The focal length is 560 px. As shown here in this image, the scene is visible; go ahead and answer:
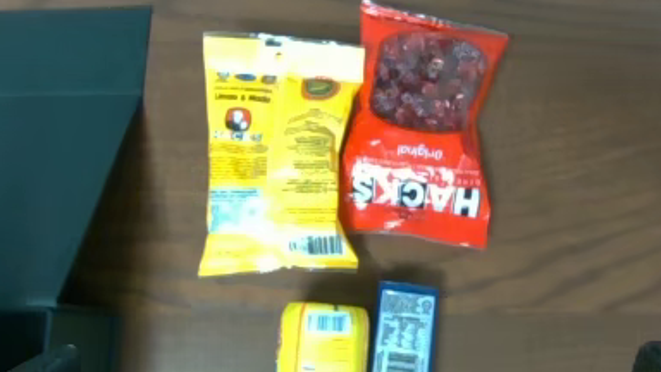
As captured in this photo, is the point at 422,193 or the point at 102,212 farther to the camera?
the point at 102,212

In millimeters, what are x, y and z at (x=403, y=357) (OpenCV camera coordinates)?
(47, 110, 358)

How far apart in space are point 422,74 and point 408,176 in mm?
74

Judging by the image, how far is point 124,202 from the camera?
16.72 inches

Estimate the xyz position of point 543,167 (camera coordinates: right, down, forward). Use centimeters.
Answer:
(15.5, -1.3, 40.0)

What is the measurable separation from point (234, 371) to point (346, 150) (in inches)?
6.72

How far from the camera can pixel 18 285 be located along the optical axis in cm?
33.8

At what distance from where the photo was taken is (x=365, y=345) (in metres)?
0.346

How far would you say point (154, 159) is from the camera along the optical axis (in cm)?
43.0

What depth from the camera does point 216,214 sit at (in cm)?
38.7

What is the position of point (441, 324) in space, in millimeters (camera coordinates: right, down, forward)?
(77, 95, 381)

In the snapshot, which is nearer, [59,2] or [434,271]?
[434,271]

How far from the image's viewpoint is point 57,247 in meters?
0.353

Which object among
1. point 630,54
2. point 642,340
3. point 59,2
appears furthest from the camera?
point 59,2

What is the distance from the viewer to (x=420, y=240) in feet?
1.299

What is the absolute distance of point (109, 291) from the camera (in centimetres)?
40.9

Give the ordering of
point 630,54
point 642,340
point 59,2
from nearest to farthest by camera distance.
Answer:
1. point 642,340
2. point 630,54
3. point 59,2

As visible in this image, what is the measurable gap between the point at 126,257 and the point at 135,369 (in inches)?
3.12

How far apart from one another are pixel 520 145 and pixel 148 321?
297 millimetres

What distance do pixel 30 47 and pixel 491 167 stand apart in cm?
38.1

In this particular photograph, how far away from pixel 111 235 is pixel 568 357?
0.336 metres

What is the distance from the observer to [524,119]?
410 mm

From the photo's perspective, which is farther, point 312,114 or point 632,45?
point 632,45
